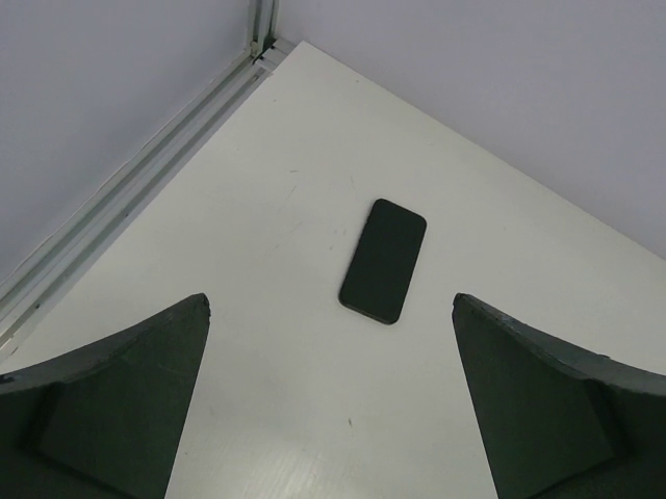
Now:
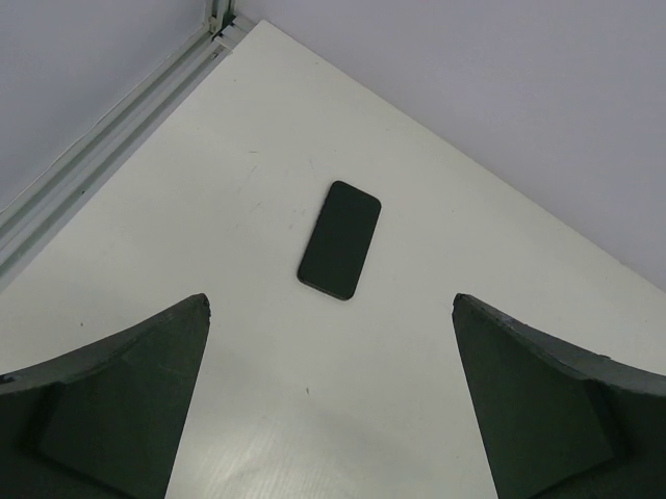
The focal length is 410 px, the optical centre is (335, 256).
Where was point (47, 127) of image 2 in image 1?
[94, 153]
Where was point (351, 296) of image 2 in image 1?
[396, 320]
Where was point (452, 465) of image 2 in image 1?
out of view
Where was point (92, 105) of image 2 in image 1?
[137, 131]
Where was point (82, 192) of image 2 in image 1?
[126, 216]
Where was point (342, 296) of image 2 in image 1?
[387, 320]
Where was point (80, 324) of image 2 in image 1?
hidden
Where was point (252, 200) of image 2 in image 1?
[292, 220]
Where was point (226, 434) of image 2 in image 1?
[263, 467]
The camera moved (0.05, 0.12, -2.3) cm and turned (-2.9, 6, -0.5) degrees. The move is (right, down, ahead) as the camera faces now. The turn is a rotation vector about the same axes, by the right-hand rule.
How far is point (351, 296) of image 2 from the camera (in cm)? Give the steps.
Same point in image 1: (396, 320)
Lens distortion: small
Corrected for the turn = (396, 320) rotated by (2.9, -6, 0.5) degrees = (352, 299)
Shift in y = 299 - 296 = 3 px, too small to triangulate
Depth ~ 47.5 cm
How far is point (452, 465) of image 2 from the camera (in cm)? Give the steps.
Same point in image 1: out of view, so can't triangulate
Depth ~ 45.1 cm
